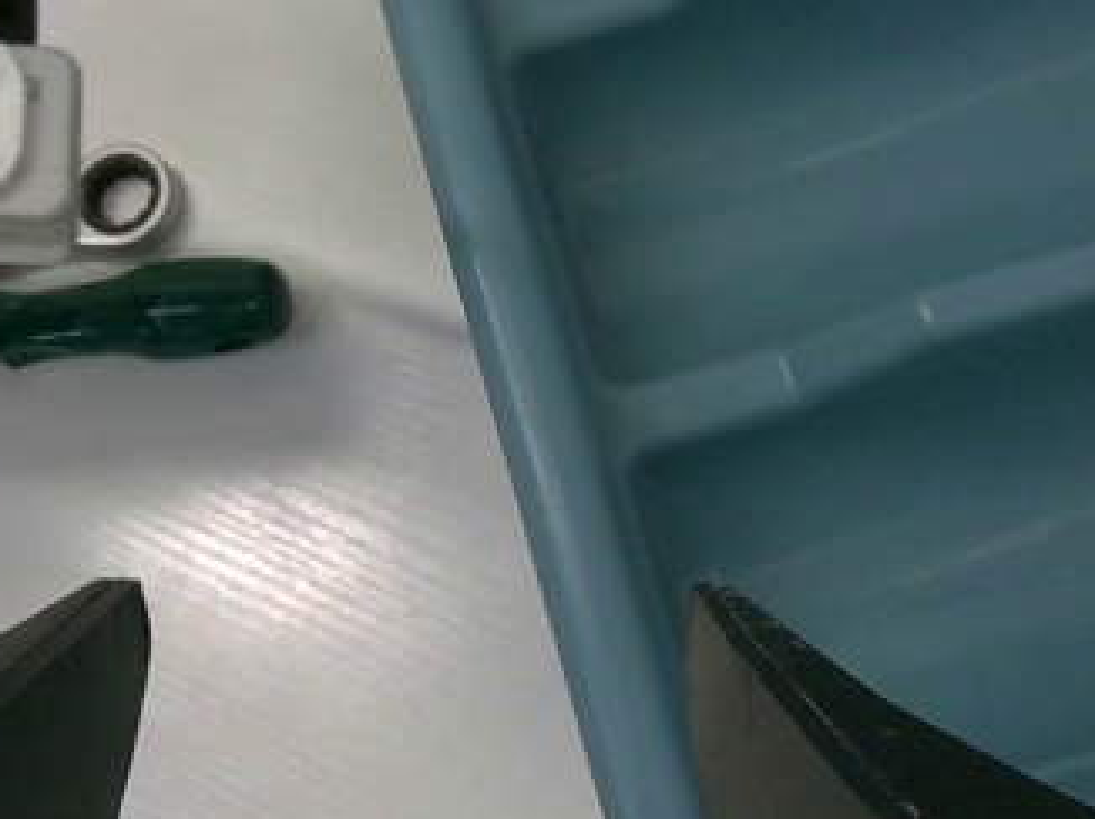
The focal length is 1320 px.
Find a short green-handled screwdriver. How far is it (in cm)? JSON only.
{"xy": [172, 307], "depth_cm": 39.5}
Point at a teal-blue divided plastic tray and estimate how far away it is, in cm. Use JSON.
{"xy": [955, 62], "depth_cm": 38.9}
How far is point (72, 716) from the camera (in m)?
0.12
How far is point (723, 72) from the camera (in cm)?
38.6
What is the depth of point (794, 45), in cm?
38.3
